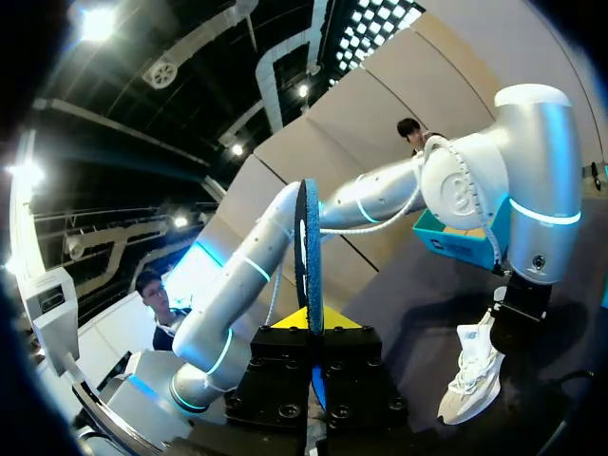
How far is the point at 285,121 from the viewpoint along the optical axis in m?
5.433

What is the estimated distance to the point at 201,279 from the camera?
68.86 inches

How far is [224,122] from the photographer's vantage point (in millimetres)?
4779

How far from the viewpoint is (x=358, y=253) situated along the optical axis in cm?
175.7

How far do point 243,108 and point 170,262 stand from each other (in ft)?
17.497

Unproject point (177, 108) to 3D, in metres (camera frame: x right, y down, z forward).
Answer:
(-3.190, -2.839, 3.030)

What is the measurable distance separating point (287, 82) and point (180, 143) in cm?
359.1

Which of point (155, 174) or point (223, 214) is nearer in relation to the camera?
point (223, 214)

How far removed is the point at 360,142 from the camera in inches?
69.12

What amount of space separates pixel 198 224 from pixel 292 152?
5.612 meters

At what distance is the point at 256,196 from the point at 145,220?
5777mm

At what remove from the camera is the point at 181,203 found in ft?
18.145

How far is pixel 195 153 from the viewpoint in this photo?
16.144 feet

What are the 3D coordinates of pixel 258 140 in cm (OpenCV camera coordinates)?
(-178.5, -284.4, 543.1)

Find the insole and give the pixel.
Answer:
[307,238]

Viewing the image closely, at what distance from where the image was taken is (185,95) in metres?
2.897

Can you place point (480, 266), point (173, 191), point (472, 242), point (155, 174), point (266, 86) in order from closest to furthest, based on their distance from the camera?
1. point (472, 242)
2. point (480, 266)
3. point (155, 174)
4. point (266, 86)
5. point (173, 191)

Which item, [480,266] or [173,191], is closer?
[480,266]
